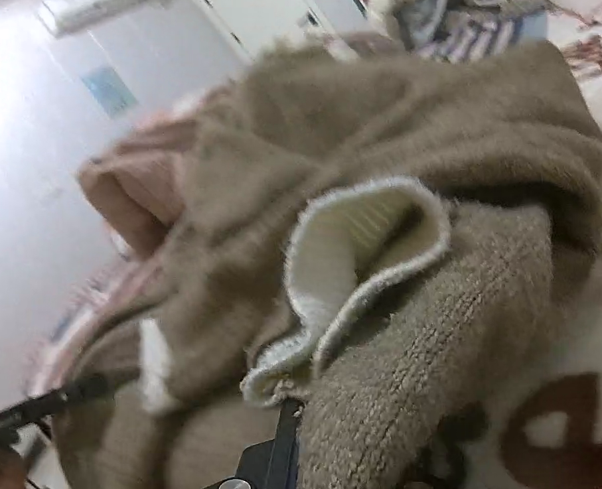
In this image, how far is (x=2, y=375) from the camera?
182.1 cm

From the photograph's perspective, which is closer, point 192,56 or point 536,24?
point 536,24

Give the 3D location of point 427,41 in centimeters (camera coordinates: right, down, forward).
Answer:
(56.0, -96.4, 167.5)

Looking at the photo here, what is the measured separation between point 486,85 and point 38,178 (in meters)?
2.701

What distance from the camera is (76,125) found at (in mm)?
2456

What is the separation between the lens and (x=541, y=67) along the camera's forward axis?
22.1 cm

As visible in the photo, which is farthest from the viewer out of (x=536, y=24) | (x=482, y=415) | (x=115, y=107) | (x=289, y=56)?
(x=115, y=107)

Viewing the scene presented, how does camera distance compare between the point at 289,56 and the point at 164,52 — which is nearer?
the point at 289,56

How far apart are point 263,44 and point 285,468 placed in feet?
12.723

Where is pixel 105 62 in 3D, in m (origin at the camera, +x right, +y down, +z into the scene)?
(-1.488, -1.443, 2.665)

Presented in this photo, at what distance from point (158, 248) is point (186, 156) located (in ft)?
0.766

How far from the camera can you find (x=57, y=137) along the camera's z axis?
2348 millimetres

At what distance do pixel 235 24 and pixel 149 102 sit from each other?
120.7cm

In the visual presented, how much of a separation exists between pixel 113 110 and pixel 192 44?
1074 mm

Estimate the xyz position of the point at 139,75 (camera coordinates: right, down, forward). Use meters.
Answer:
(-1.262, -1.365, 2.867)

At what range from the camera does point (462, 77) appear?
0.252 meters

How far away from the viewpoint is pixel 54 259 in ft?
7.235

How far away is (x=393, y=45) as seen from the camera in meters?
1.132

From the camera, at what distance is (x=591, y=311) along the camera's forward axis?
0.157 meters

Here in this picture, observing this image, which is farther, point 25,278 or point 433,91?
point 25,278

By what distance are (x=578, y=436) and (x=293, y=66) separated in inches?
14.52

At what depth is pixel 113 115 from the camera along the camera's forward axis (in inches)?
105.25

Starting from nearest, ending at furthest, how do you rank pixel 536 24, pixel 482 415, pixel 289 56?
pixel 482 415
pixel 289 56
pixel 536 24
